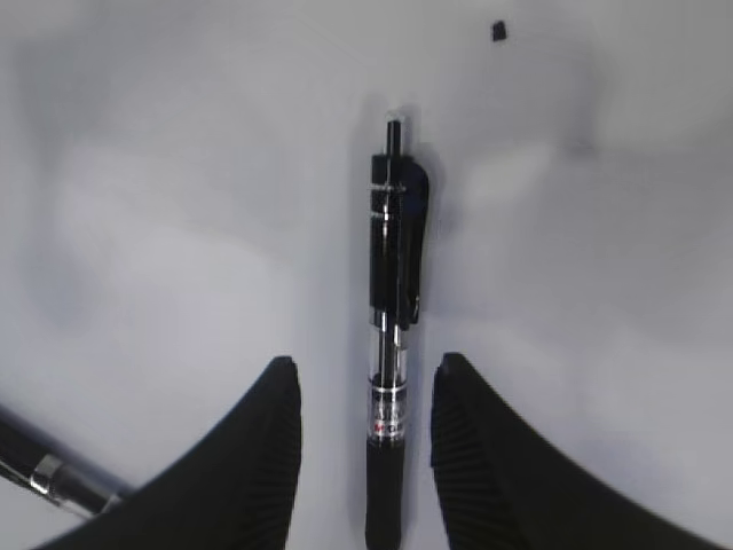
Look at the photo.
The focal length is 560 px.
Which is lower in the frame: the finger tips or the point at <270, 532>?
the point at <270, 532>
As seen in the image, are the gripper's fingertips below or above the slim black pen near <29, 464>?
above
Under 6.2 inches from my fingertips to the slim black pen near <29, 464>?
yep
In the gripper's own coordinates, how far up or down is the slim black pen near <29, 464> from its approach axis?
2.2 inches down
